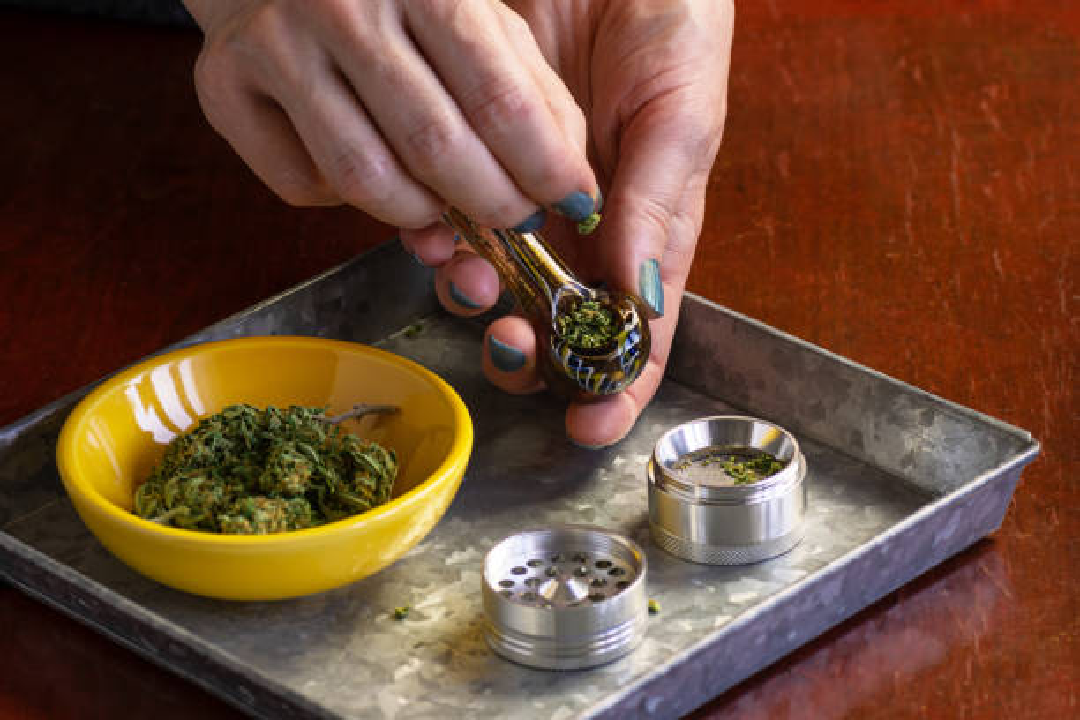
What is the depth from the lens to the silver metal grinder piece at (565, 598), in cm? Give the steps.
Edge pixels: (482, 598), (648, 598)
True span parallel to the image plane ≈ 5.2 cm
Apparent span = 648 − 482 = 166 px
Focal length ≈ 3010 px
Distance from the camera = focal length × true span ÷ apparent span = 3010 × 5.2 ÷ 166 = 94.3 cm
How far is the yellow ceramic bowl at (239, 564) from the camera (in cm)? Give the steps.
Edge pixels: (55, 462), (469, 462)
True span parallel to the image plane ≈ 14.0 cm
Apparent span = 469 − 55 = 414 px
Distance from the camera = focal length × true span ÷ apparent span = 3010 × 14.0 ÷ 414 = 101.8 cm
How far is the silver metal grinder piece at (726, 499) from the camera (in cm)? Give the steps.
Edge pixels: (646, 488), (806, 488)
True span parallel to the image plane ≈ 5.2 cm
Apparent span = 806 − 646 = 160 px
Distance from the camera = focal length × true span ÷ apparent span = 3010 × 5.2 ÷ 160 = 97.8 cm
